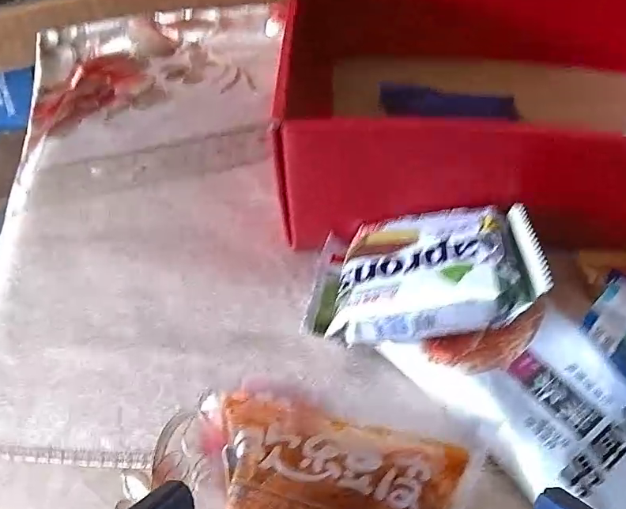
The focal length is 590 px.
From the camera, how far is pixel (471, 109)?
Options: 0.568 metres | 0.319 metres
0.319 metres
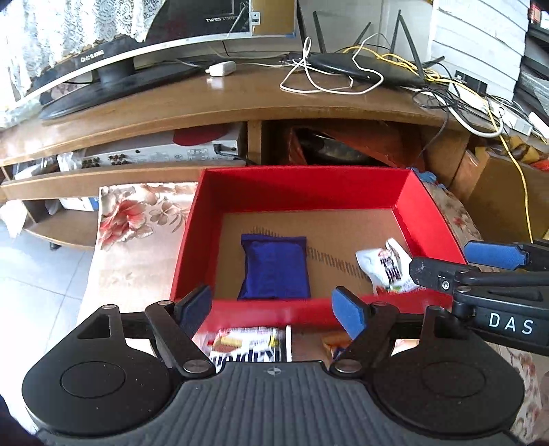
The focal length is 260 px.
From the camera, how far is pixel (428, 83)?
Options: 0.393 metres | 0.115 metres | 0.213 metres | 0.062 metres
0.393 metres
